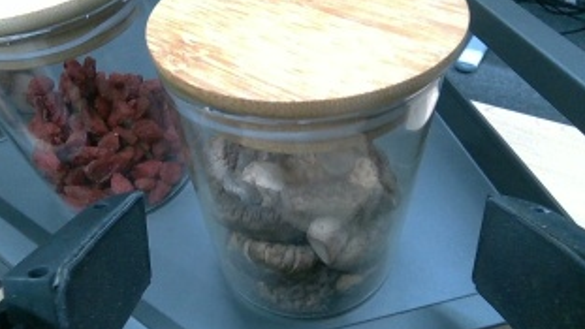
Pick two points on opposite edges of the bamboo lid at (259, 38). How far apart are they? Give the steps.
Physical size ≈ 6.2 cm
Edges: (147, 38), (463, 38)
Apparent size = 463 - 147 = 316 px
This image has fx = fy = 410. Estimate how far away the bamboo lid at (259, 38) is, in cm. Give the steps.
Depth = focal length * physical size / apparent size = 410 * 6.2 / 316 = 8.0 cm
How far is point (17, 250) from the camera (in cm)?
13.4
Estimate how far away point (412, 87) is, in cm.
7.0
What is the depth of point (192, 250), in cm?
15.4
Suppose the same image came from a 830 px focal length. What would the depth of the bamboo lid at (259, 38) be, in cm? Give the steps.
Depth = focal length * physical size / apparent size = 830 * 6.2 / 316 = 16.3 cm
